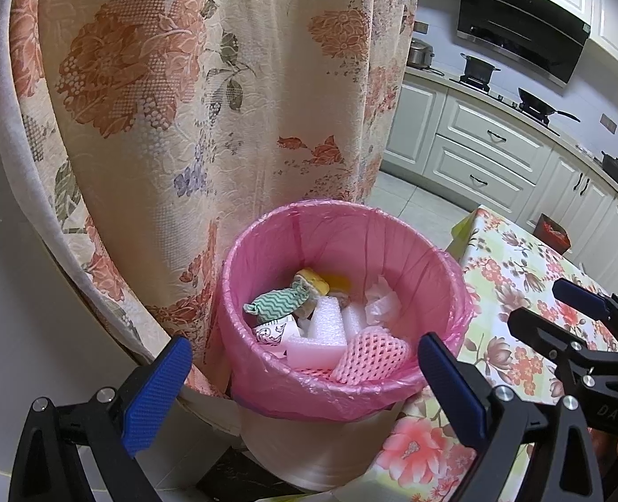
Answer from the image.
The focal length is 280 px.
Give the depth of pixel (386, 77) relative to the camera. (Unit: m)
Answer: about 0.431 m
Give the depth of pixel (215, 353) relative to the camera. (Unit: m)
Answer: about 0.260 m
Give the depth of pixel (364, 179) relative to the camera. (Unit: m)
Answer: about 0.588 m
Give the depth of pixel (353, 101) relative to the camera. (Unit: m)
Answer: about 0.298 m
Give the depth of pixel (341, 104) relative to the camera. (Unit: m)
Answer: about 0.296 m
